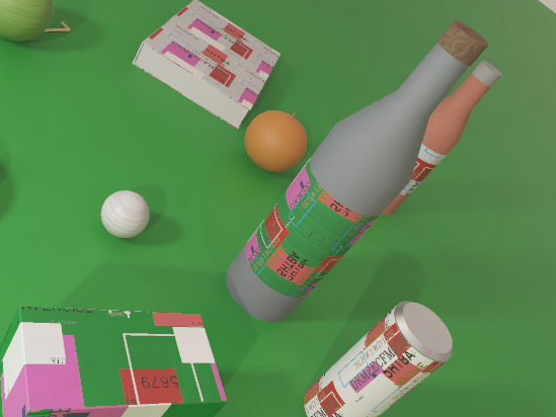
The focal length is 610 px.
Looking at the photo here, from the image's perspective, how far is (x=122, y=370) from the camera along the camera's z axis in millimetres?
353

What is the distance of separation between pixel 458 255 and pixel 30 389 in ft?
2.260

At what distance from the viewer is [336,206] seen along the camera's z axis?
488 mm

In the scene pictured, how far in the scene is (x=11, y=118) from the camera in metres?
0.578

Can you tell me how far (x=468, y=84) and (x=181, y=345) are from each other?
0.527 metres

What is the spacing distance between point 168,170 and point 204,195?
0.156ft

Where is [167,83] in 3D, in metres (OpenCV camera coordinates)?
(-0.145, -0.164, 0.788)

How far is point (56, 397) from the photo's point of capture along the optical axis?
0.319 meters

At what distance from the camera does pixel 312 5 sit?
1401 millimetres

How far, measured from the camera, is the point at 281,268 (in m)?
0.530

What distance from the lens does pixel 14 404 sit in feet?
1.074

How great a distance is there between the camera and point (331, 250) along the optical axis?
1.693ft

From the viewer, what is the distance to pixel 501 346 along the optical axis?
0.767 m

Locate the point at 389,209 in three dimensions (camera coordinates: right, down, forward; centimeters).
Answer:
(15.3, 0.1, 84.6)

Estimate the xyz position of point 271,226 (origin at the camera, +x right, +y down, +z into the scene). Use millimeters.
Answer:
(-5, 16, 531)

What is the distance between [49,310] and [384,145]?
0.872 feet
